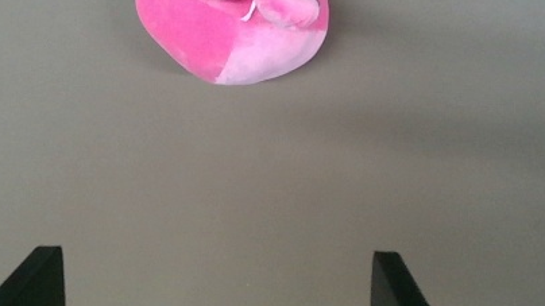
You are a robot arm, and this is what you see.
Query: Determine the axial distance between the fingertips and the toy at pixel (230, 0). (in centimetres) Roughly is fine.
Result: Around 26 cm to go.
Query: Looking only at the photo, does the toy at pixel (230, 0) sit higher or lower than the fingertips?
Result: In the photo, the toy at pixel (230, 0) appears higher than the fingertips.
